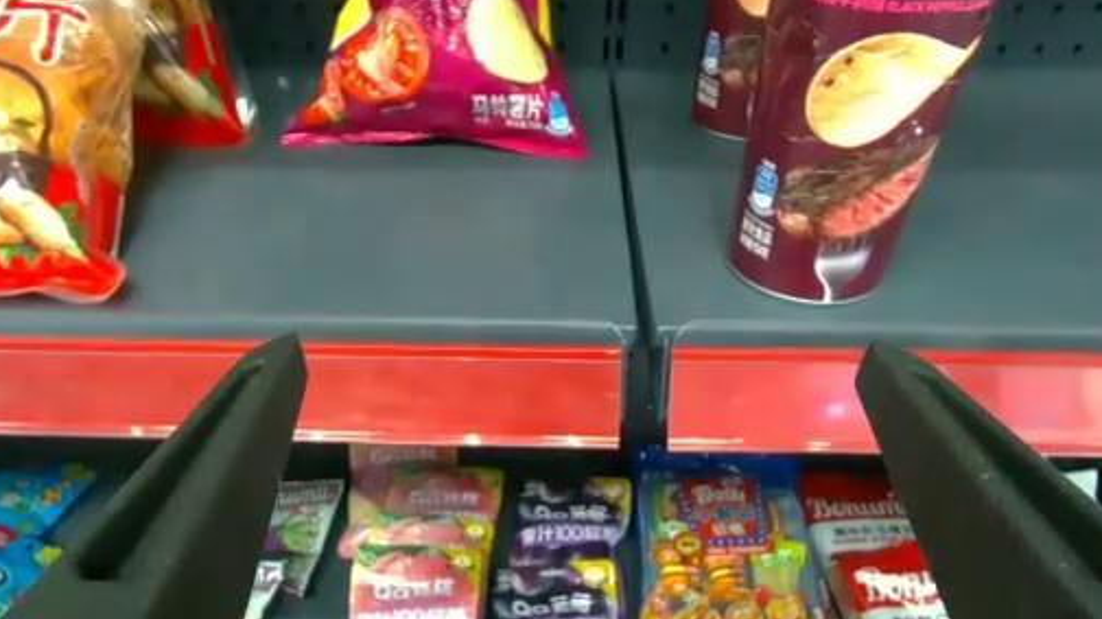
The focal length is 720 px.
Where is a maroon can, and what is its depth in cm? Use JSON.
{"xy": [871, 47], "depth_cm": 22.5}
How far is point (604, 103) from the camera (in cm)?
43.0
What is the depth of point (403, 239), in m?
0.294
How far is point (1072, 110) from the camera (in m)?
0.414
